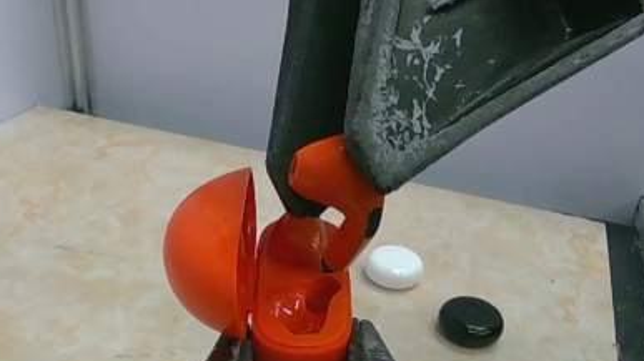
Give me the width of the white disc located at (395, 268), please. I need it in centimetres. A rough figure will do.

around 5 centimetres

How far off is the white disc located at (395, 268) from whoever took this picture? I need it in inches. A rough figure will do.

around 21 inches

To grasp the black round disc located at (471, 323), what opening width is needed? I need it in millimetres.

around 47 millimetres

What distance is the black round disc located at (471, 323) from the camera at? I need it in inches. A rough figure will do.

around 19 inches

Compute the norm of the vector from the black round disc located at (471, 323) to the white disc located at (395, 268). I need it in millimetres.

around 85 millimetres

